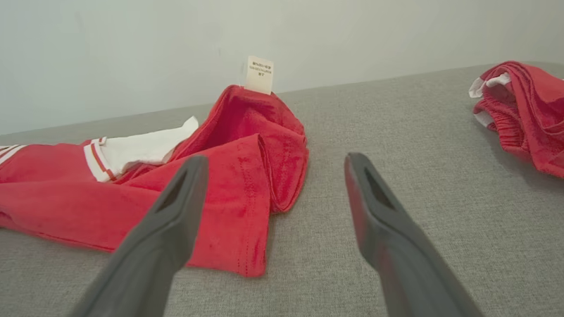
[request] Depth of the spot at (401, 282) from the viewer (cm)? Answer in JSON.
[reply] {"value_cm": 7}
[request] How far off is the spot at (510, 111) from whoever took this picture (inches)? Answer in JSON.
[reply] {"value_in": 10}
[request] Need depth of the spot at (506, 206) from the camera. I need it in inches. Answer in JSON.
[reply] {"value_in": 9}
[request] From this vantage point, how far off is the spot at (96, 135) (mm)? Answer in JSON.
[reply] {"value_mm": 465}
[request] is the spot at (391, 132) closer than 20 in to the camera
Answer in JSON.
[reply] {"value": true}
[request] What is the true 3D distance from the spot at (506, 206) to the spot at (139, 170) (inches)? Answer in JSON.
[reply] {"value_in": 11}
